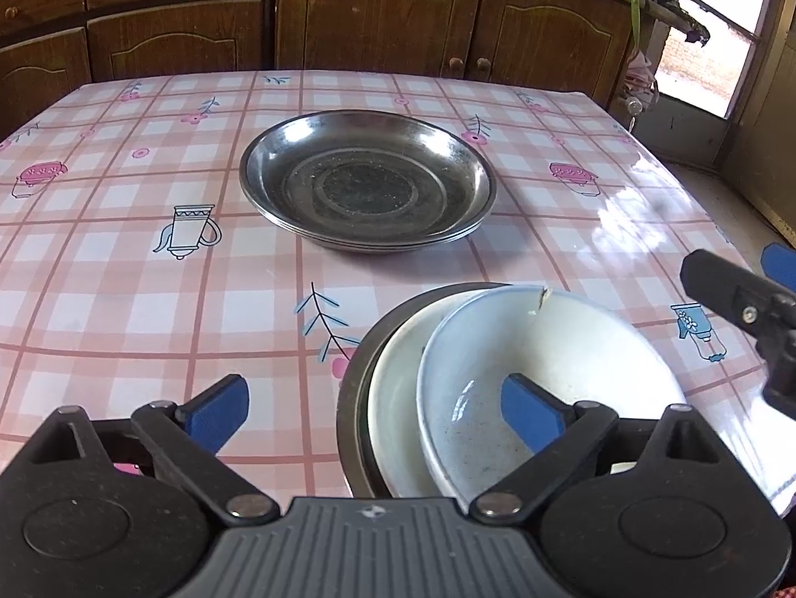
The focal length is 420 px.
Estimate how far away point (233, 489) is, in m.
0.061
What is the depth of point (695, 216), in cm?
40.9
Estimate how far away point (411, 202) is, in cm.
34.7
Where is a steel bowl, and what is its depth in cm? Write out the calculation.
Pixel: (355, 180)
Edge pixels: (240, 164), (494, 198)
Apparent size = √((494 - 240)² + (198 - 164)²) = 256 px
Real size ≈ 20.4 cm
Distance = focal length · real size / apparent size = 420 · 20.4 / 256 = 33.5 cm
